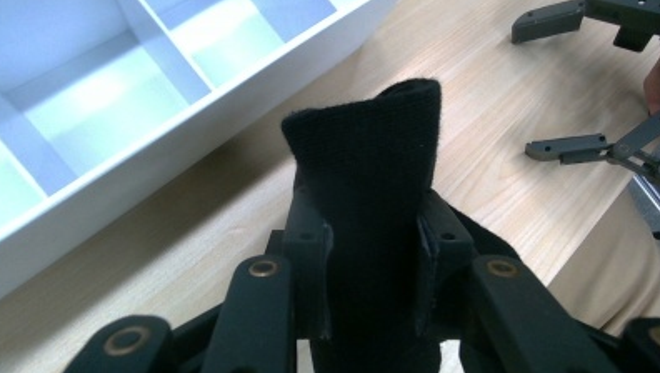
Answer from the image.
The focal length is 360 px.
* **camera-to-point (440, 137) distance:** 9 in.
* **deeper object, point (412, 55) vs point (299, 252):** Point (412, 55).
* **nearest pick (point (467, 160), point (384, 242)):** Point (384, 242).
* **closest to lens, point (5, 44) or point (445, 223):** Point (445, 223).
